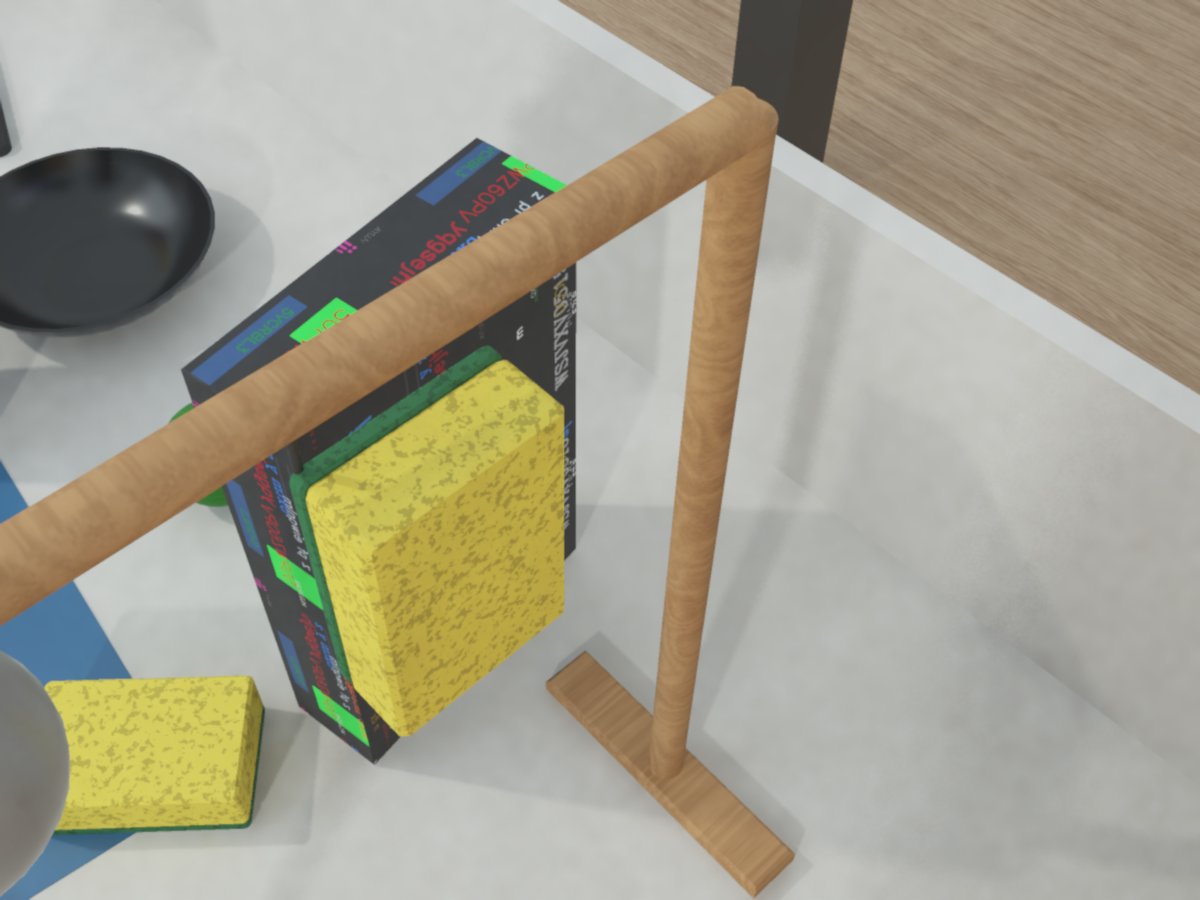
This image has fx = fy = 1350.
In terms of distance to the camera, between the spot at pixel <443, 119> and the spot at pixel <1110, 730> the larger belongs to the spot at pixel <443, 119>.
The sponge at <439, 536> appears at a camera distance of 34.3 centimetres.
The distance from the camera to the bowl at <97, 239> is 96.8 centimetres.
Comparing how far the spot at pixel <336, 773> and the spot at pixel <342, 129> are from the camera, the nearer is the spot at pixel <336, 773>.
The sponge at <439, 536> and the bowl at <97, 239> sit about 72.3 centimetres from each other.
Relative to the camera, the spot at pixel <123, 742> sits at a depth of 69.4 centimetres.
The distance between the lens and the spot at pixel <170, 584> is 79.7 centimetres.
